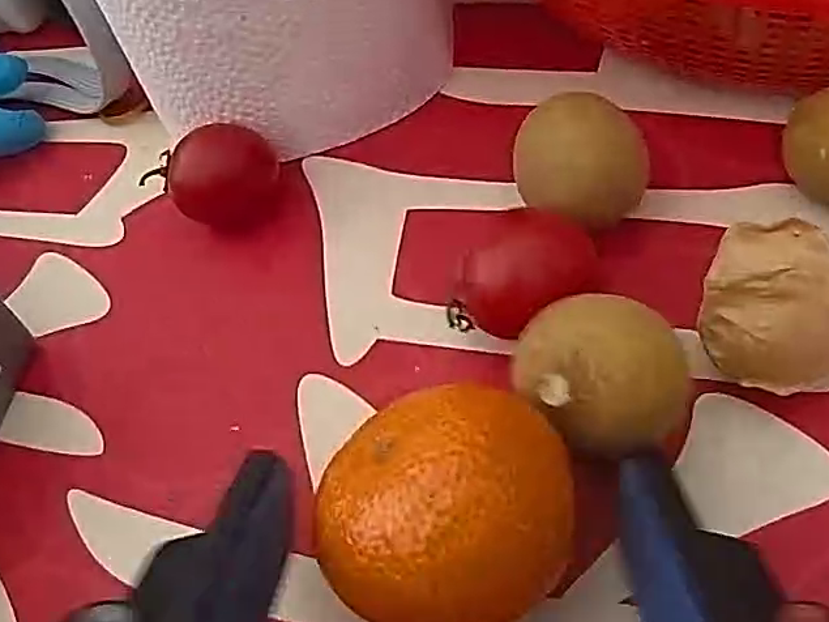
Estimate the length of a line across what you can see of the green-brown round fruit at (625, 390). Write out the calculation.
Physical size ~ 2.9 cm
Endpoints: (546, 307), (676, 444)
Size in the image = sqrt((676 - 546)**2 + (444 - 307)**2) = 189 px
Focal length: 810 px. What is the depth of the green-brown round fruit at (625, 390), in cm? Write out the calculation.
Distance from the camera = focal length * physical size / size in the image = 810 * 2.9 / 189 = 12.4 cm
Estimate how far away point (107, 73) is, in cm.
18.2
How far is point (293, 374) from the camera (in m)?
0.147
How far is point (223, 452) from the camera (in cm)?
13.9
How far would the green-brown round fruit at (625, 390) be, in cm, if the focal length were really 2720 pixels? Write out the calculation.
Distance from the camera = focal length * physical size / size in the image = 2720 * 2.9 / 189 = 41.7 cm
